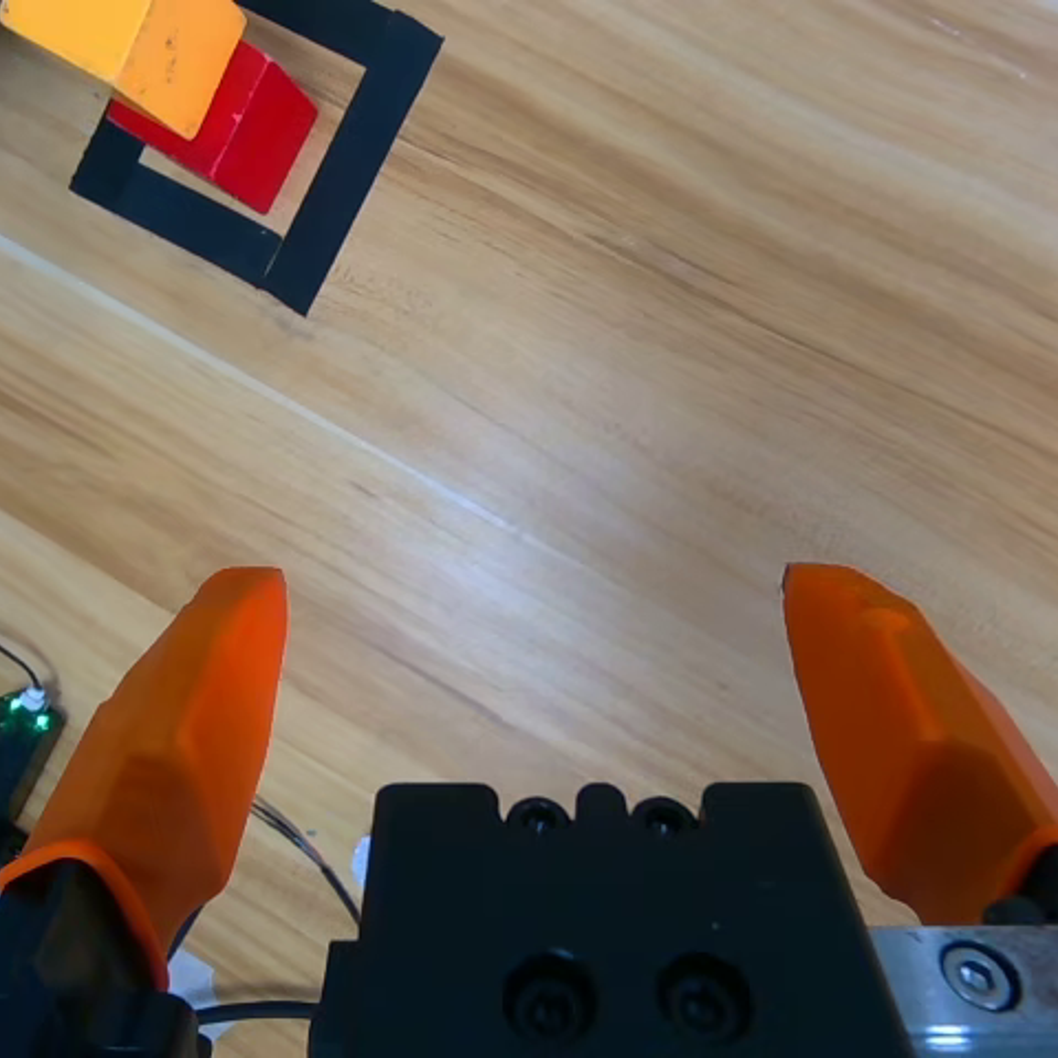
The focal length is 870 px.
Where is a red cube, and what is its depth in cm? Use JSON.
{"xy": [245, 148], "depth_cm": 26.5}
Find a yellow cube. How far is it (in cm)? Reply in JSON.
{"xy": [162, 54], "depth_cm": 22.5}
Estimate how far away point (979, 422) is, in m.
0.269
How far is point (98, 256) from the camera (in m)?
0.310
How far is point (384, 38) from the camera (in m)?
0.286
